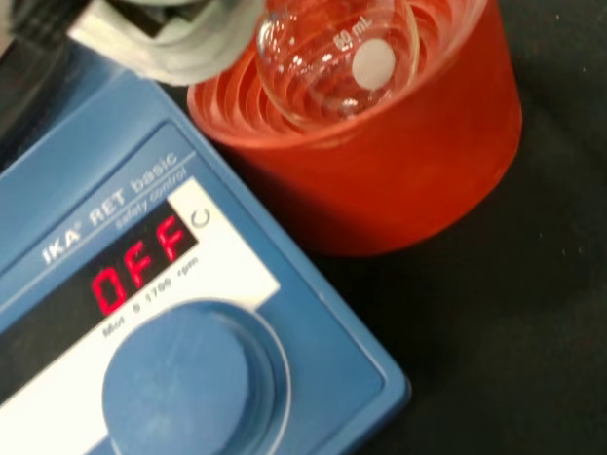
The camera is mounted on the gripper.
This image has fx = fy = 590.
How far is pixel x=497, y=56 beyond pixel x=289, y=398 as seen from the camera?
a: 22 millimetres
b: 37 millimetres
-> b: 37 millimetres
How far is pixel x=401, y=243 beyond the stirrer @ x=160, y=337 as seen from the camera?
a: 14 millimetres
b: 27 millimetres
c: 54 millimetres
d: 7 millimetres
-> c: 54 millimetres
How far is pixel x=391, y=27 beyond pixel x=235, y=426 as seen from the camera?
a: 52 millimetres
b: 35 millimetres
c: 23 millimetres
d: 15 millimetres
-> a: 52 millimetres
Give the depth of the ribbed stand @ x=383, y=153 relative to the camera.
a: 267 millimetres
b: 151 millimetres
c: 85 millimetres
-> b: 151 millimetres
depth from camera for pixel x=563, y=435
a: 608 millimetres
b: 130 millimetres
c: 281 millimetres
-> b: 130 millimetres
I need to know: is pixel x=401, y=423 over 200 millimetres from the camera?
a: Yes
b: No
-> b: No
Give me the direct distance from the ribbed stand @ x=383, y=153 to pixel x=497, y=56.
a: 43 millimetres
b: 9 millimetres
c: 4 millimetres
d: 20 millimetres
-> a: 43 millimetres
